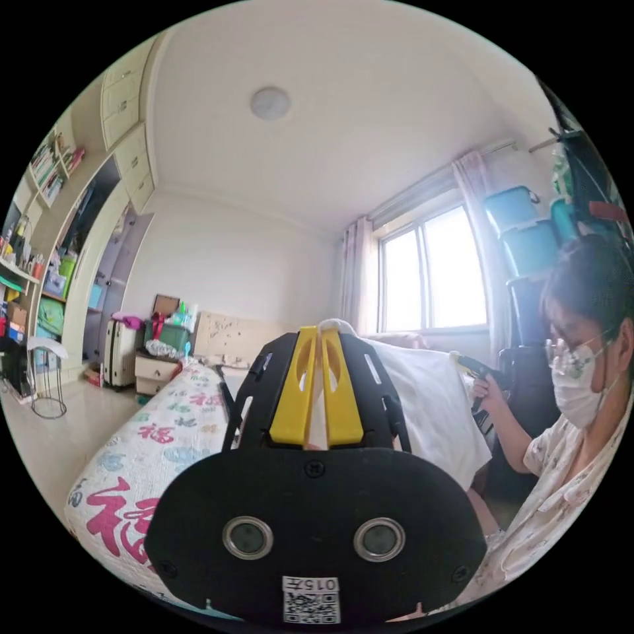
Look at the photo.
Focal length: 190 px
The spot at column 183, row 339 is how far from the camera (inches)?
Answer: About 81.9 in.
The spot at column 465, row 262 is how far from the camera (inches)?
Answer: About 75.2 in.
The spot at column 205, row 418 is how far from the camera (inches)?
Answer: About 25.6 in.
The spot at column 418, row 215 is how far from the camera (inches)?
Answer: About 99.1 in.
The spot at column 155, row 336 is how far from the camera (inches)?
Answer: About 71.6 in.
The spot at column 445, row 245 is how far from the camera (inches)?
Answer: About 86.2 in.
